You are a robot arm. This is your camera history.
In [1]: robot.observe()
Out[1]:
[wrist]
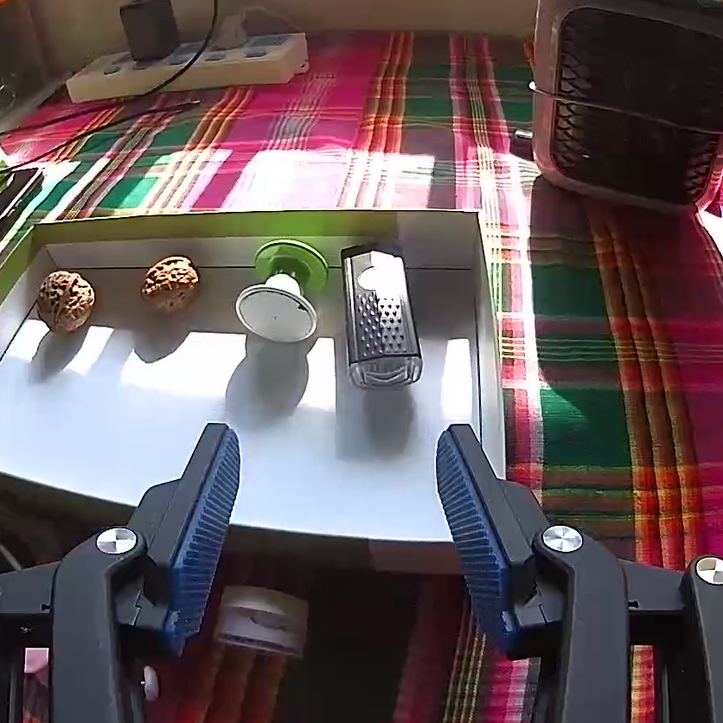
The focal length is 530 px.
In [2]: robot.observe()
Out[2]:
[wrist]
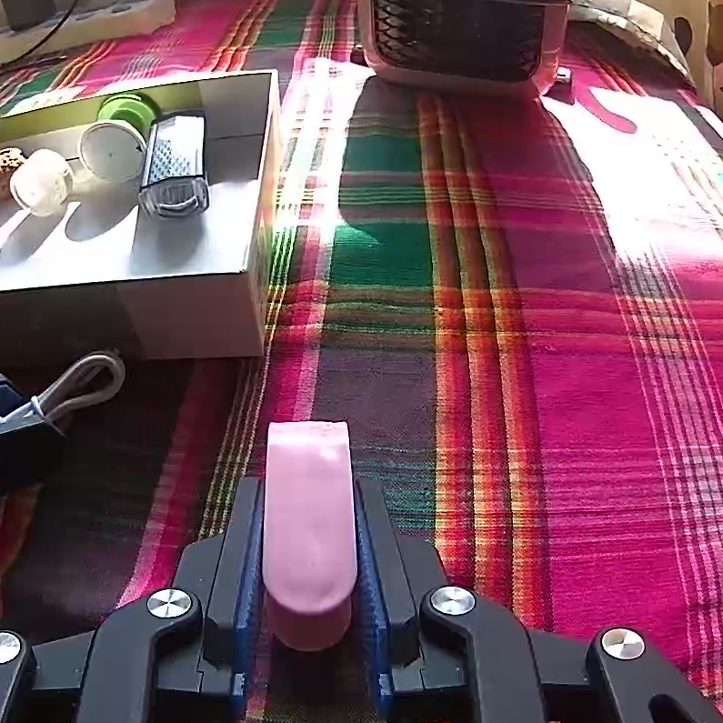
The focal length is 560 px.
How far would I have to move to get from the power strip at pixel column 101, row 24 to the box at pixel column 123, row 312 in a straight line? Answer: Approximately 41.5 cm.
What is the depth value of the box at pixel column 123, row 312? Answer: Approximately 15.9 cm.
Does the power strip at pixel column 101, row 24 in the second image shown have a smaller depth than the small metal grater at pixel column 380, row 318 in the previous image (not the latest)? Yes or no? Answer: No.
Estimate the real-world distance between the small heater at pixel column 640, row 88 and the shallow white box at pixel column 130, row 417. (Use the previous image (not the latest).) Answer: Approximately 28.7 cm.
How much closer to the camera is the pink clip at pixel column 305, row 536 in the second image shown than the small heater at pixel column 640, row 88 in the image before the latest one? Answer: 11.7 cm.
